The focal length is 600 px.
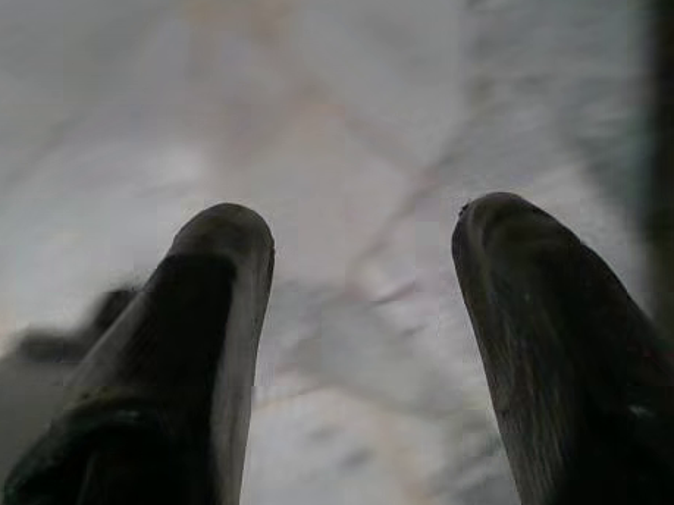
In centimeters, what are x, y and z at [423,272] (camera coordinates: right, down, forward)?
(9.6, 2.2, 65.8)

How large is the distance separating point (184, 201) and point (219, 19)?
0.607ft

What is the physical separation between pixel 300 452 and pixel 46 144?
0.417 m

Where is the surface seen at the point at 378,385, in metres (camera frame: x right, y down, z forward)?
(0.046, 0.149, 0.666)

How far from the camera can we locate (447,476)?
27.42 inches

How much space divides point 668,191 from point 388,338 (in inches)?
18.23

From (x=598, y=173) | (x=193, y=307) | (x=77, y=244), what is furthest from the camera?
(x=598, y=173)

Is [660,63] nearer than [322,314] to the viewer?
No

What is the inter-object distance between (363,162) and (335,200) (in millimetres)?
50

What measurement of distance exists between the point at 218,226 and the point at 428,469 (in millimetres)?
671

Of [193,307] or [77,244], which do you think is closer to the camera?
[193,307]

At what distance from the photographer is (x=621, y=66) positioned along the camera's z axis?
2.623ft

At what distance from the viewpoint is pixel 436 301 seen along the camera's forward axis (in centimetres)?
66.5

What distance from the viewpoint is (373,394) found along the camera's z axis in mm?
667

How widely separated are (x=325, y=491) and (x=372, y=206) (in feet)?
1.081

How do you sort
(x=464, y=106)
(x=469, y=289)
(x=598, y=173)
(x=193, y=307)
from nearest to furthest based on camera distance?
(x=193, y=307), (x=469, y=289), (x=464, y=106), (x=598, y=173)

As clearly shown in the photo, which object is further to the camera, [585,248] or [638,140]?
[638,140]

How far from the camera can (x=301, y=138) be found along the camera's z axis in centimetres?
62.3

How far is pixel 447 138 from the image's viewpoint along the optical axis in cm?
66.2

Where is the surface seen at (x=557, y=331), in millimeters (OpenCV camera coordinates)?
(24, 8, 63)

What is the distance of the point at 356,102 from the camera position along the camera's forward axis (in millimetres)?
630

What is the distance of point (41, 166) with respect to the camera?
0.581 m

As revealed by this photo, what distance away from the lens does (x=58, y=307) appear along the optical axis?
23.52 inches
